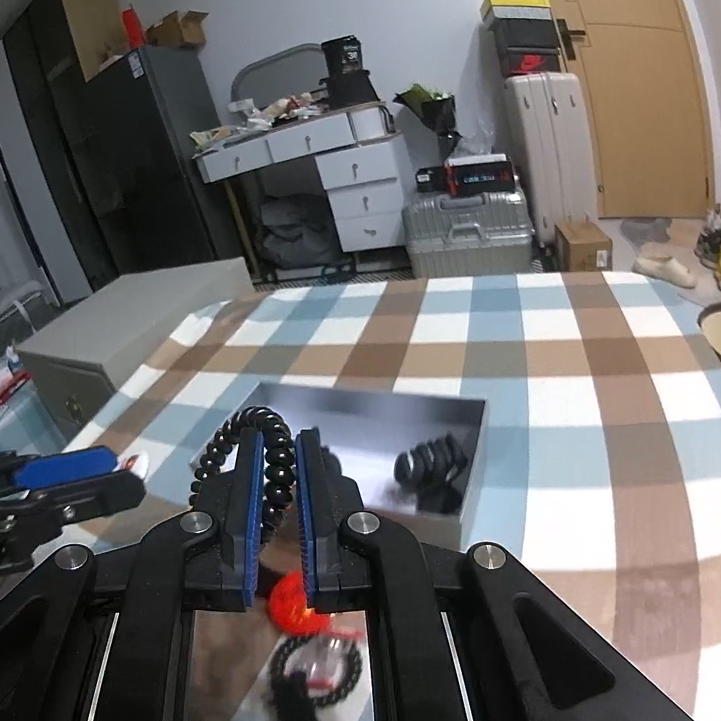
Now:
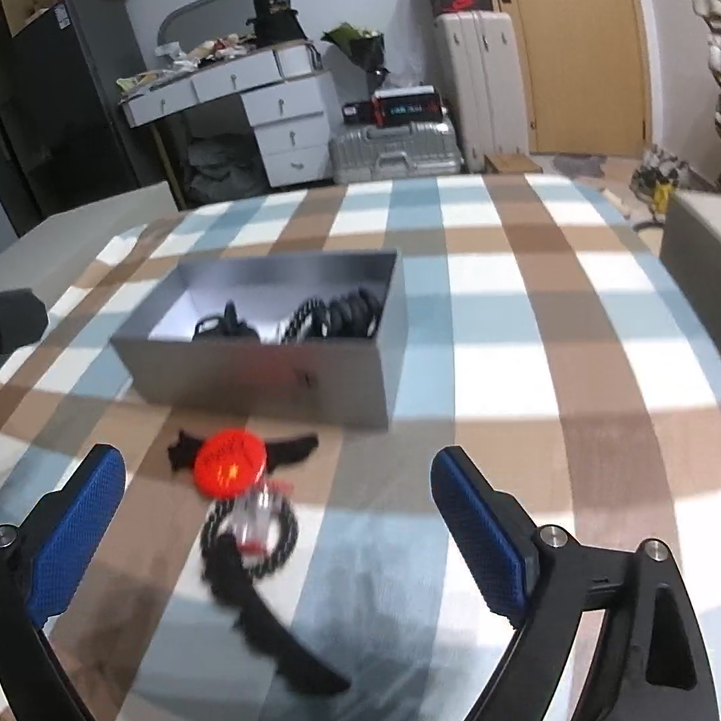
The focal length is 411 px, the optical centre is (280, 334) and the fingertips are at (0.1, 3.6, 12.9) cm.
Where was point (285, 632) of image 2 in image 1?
out of view
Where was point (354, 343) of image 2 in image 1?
[441, 514]
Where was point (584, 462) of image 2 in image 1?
[630, 615]
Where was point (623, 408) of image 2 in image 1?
[676, 557]
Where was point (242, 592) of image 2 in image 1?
[305, 720]
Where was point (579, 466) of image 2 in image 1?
[624, 618]
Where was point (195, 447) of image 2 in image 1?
[272, 580]
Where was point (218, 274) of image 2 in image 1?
[302, 398]
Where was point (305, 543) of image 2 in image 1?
[367, 681]
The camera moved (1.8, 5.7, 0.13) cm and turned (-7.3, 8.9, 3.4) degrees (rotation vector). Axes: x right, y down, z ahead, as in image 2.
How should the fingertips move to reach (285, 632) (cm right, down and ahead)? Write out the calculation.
Match in image 1: out of view, so can't triangulate
Depth ≈ 13.6 cm
Right of the camera ≈ 0.2 cm
Down from the camera ≈ 12.2 cm
Offset = (right, down, depth) − fingertips = (0.2, 12.2, 13.6) − (0.1, 3.6, 12.9) = (0.1, 8.6, 0.7) cm
Between the fingers? no
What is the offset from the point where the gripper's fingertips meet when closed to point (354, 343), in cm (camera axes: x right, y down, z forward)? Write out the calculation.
Match in image 1: (441, 514)
Lens distortion: too large to triangulate
Depth ≈ 19.2 cm
Right of the camera = (x − centre x) × depth / focal length = (354 − 280) × 19.2 / 411 = 3.5 cm
Down from the camera = (y − centre y) × depth / focal length = (343 − 334) × 19.2 / 411 = 0.4 cm
Offset = (right, down, depth) − fingertips = (3.5, 0.4, 19.2) − (0.1, 3.6, 12.9) = (3.4, -3.2, 6.3) cm
Between the fingers? no
